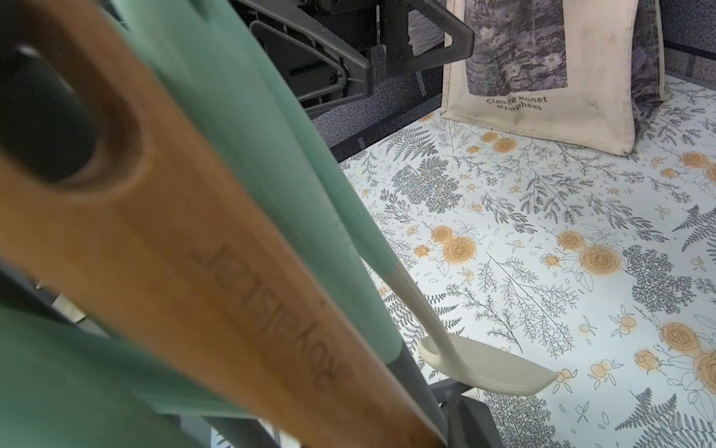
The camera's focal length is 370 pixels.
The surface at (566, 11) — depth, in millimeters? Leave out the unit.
473
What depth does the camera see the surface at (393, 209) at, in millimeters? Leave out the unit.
627
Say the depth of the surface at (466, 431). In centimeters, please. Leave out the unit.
8.1
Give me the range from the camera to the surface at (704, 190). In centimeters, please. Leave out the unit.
42.2
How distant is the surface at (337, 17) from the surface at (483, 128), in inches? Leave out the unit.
20.0
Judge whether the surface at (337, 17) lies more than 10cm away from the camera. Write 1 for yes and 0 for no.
1
